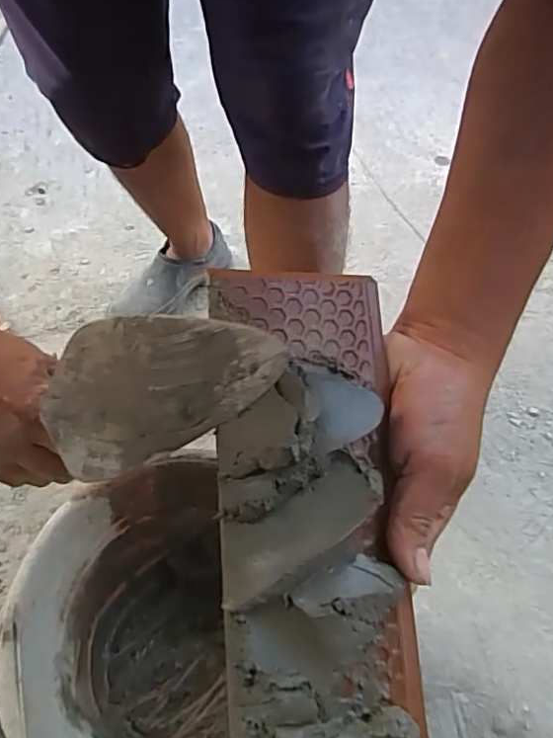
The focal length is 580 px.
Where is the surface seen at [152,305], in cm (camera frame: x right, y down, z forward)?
(-20.0, -10.3, 93.6)

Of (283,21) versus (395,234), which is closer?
(283,21)

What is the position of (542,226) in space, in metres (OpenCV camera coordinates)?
(0.137, -0.074, 0.298)

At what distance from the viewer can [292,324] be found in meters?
0.29

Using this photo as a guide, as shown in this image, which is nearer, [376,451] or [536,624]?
[376,451]

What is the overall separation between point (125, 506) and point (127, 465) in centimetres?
29.7

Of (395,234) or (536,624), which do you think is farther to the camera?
(395,234)

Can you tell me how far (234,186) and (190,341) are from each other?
3.474 ft

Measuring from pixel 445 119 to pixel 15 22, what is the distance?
1036 mm

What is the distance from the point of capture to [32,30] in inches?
21.50

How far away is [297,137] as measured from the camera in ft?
1.77

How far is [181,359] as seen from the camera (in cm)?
28.1

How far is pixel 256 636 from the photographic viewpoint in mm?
243

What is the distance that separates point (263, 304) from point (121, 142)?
0.44 m

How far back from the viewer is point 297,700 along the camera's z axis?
243mm

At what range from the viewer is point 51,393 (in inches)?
12.77

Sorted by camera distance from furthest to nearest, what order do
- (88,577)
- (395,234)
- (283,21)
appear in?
(395,234) → (88,577) → (283,21)

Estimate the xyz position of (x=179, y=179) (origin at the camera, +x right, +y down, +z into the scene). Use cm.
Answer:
(-13.6, -26.6, 80.8)

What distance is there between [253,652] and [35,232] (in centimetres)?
104.3

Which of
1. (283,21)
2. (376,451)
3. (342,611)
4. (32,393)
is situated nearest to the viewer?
(342,611)

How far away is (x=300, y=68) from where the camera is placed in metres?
0.50

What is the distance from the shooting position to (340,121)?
0.55m

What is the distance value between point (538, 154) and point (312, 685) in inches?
10.51
